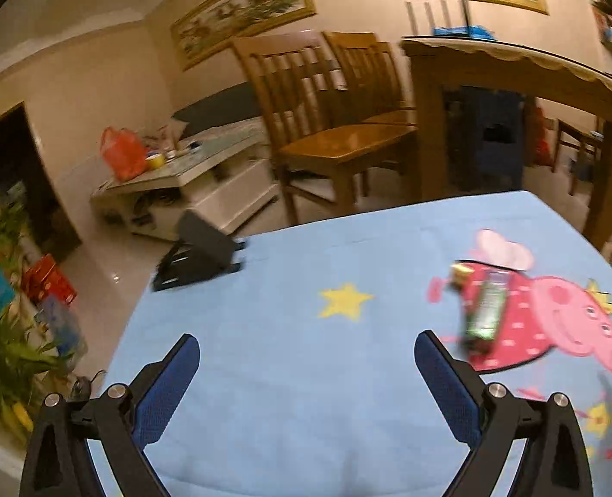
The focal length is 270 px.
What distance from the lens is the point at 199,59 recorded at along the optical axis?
228.9 centimetres

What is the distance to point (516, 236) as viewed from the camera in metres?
0.248

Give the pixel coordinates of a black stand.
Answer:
(200,253)

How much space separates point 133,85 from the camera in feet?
7.507

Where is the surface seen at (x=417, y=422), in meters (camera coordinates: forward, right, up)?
(0.137, 0.075, -0.115)

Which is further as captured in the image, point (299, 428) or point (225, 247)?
point (225, 247)

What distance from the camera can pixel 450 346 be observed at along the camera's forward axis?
0.575ft

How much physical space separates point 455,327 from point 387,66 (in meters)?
1.521

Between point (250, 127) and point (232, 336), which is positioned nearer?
point (232, 336)

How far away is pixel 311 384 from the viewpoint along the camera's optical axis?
0.594 ft

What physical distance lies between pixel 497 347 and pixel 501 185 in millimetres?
1468

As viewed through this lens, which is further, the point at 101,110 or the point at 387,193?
the point at 101,110

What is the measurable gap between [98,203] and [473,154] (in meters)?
3.162

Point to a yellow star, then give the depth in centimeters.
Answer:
(345, 301), 24.2 centimeters

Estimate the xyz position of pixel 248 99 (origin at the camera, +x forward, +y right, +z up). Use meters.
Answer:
(2.201, -0.543, 1.432)

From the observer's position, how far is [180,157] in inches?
52.25

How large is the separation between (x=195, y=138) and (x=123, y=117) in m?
1.189

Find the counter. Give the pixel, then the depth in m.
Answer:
(287, 395), 0.177 m

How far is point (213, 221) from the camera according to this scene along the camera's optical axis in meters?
1.207

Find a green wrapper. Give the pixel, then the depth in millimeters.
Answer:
(487, 309), 171 millimeters

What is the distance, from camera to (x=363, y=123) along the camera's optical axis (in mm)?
1075
